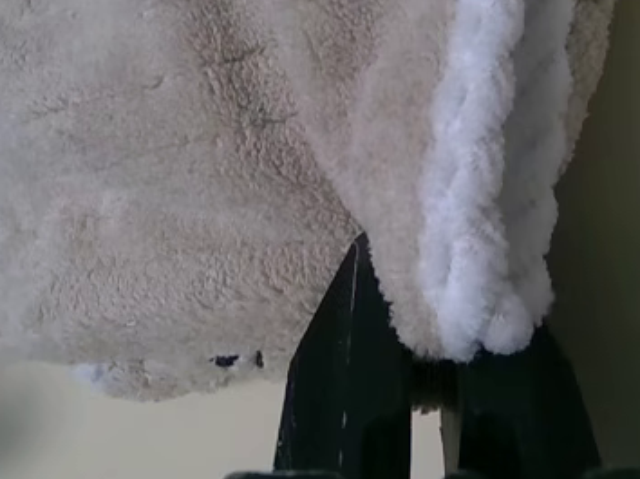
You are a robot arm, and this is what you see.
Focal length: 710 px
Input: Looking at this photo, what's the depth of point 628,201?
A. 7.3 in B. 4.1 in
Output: B.
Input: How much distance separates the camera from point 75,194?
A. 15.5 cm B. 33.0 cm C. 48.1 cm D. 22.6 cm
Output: A.
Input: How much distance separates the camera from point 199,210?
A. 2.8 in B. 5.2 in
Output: B.
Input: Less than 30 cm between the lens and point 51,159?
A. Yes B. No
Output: A.
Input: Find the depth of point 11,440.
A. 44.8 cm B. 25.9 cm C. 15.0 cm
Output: B.
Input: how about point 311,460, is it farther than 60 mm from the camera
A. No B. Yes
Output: B.
